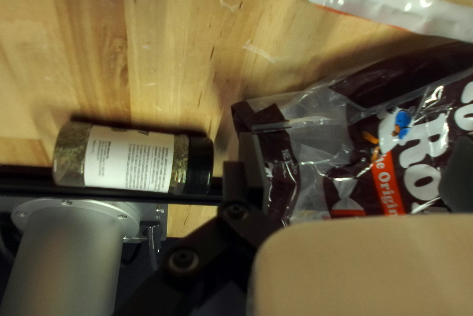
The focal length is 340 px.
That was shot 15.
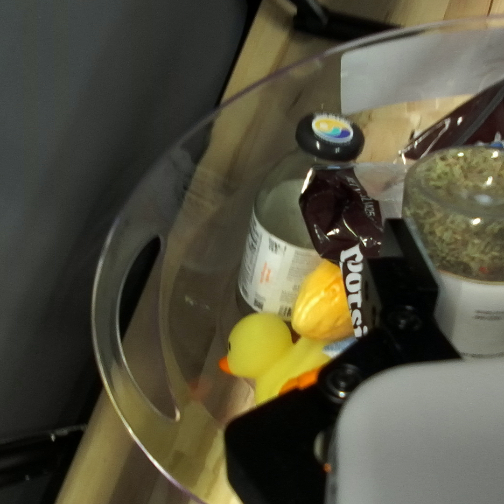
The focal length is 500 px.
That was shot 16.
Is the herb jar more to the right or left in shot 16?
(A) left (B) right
B
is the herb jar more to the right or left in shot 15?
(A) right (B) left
B
